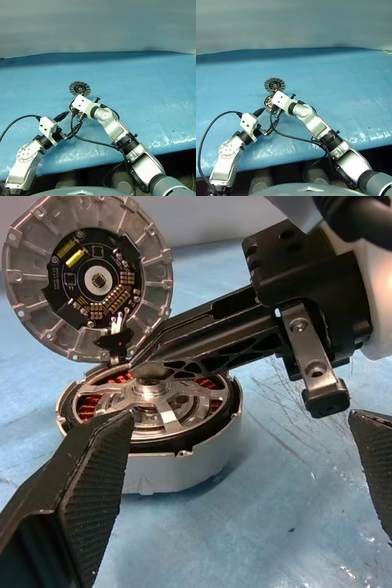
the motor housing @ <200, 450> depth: 0.140 m
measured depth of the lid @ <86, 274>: 0.178 m
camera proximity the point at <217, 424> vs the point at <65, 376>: the point at <217, 424>
